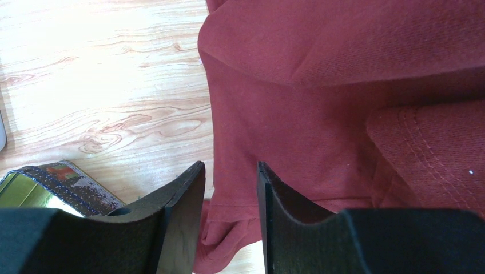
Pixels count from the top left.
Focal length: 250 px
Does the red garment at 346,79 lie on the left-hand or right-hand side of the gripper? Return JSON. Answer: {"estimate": "right"}
